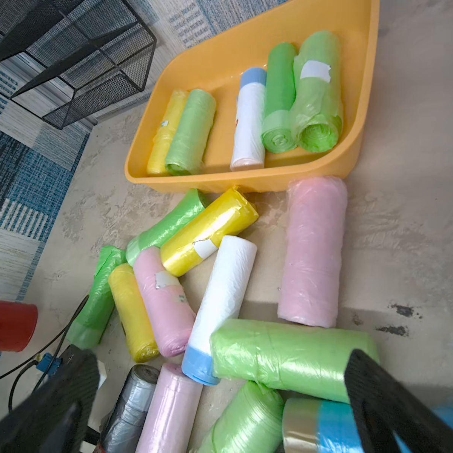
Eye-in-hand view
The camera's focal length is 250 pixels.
### If the hand keeps moving straight where it points, how far until the fingertips are level with the green roll seen at (287, 357)?
8 cm

### my fingertips and the orange-yellow storage box seen at (255, 182), less than 10 cm apart?
No

### Before grasping the green roll seen at (287, 357), does the gripper need to go left?
No

